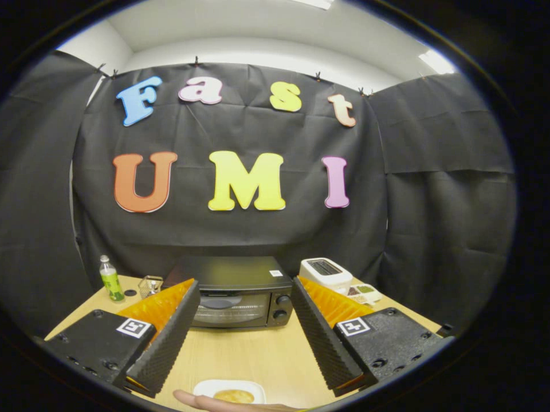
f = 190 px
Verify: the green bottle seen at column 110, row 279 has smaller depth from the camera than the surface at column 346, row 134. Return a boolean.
True

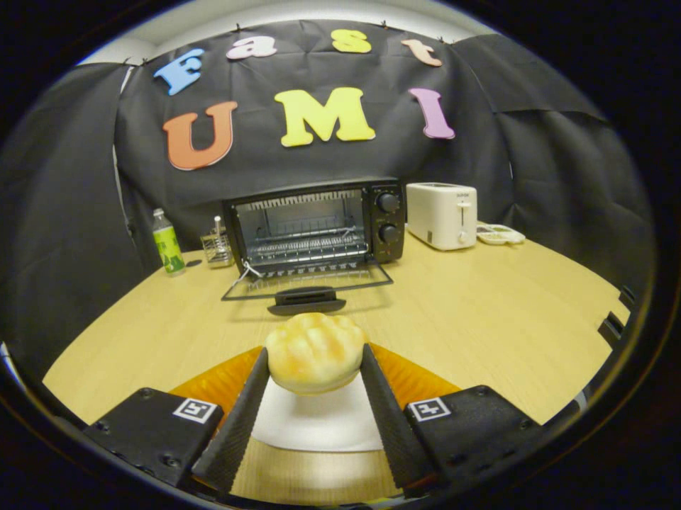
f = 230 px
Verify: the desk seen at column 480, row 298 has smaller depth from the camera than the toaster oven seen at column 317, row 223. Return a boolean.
True

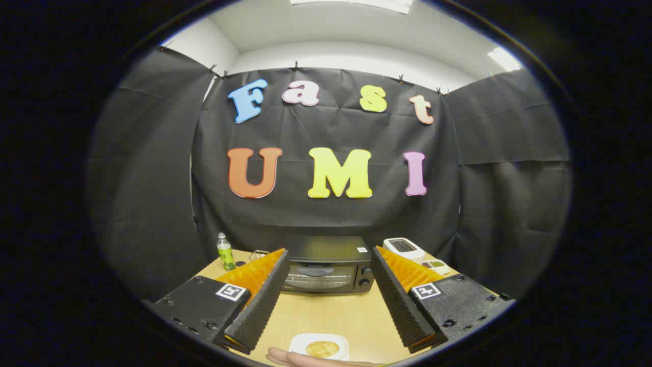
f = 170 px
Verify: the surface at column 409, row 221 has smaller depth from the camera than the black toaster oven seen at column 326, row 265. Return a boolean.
False

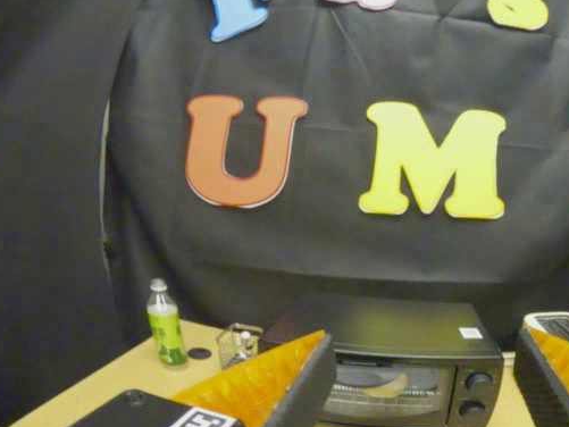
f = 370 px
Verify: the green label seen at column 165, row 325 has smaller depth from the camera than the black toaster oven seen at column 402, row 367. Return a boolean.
False

